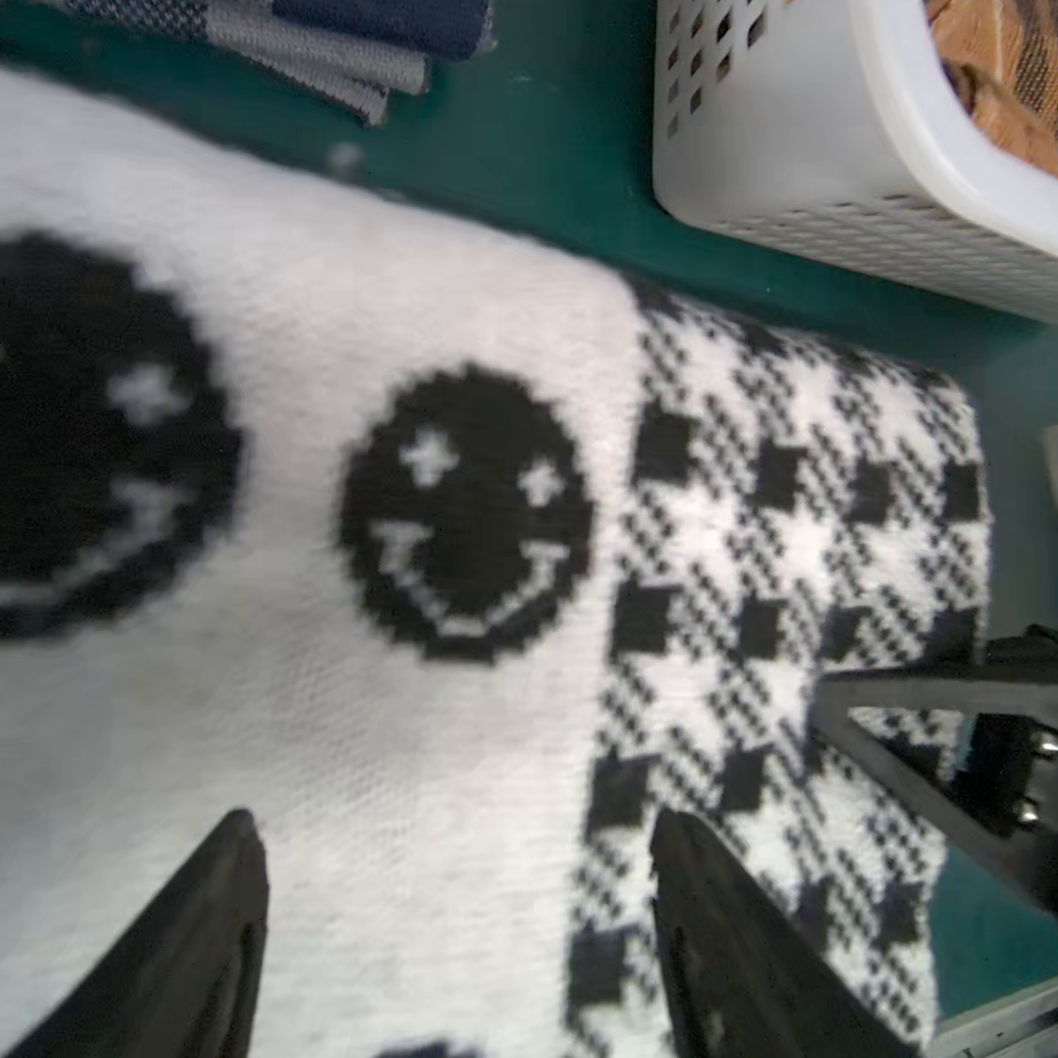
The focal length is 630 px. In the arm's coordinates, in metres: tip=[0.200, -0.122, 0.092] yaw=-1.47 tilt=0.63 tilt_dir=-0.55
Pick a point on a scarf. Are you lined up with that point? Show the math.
Scarf: at (255, 238)
Where the gripper would land if lowered vertically: (376, 747)
Gap right in the image ≈ -0.026 m
Gap up in the image ≈ 0.105 m
Image right, in the arm's axes = (cos(yaw), sin(yaw)) = (cos(-1.47), sin(-1.47)) = (0.101, -0.995)
Image up, in the arm's axes = (-sin(yaw), cos(yaw)) = (0.995, 0.101)
Move = gap right · image right + gap up · image up = -0.026 · (0.101, -0.995) + 0.105 · (0.995, 0.101) = (0.102, 0.036) m
New position = tip + move = (0.200, -0.122) + (0.102, 0.036) = (0.302, -0.086) m
Distance to move = √(0.102² + 0.036²) = 0.108 m
Lined up (within 0.02 m)? 0.108 ≥ 0.02, so no
